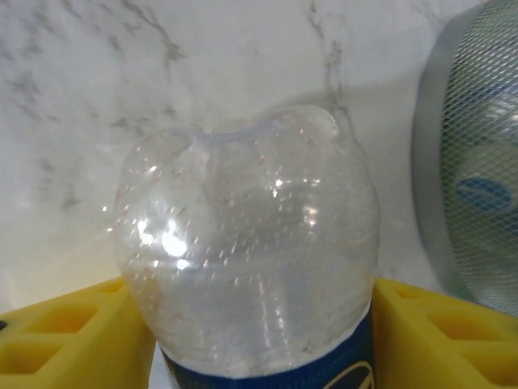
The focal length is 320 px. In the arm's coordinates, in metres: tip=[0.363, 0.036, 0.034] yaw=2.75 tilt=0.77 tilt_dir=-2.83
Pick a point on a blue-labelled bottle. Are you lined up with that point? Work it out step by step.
Blue-labelled bottle: pixel (247, 227)
Where the gripper would land if lowered vertically: (261, 292)
Offset right in the picture ≈ -0.014 m
Offset up in the picture ≈ 0.023 m
Picture right, in the arm's axes = (cos(yaw), sin(yaw)) = (cos(2.75), sin(2.75)) = (-0.924, 0.382)
Picture up, in the arm's axes = (-sin(yaw), cos(yaw)) = (-0.382, -0.924)
Move = offset right × picture right + offset up × picture up = -0.014 × (-0.924, 0.382) + 0.023 × (-0.382, -0.924) = (0.004, -0.027) m
Goal = tip + move = (0.363, 0.036) + (0.004, -0.027) = (0.367, 0.009) m
Length of the move = √(0.004² + (-0.027)²) = 0.027 m
Lined up (within 0.02 m)? 0.027 ≥ 0.02, so no
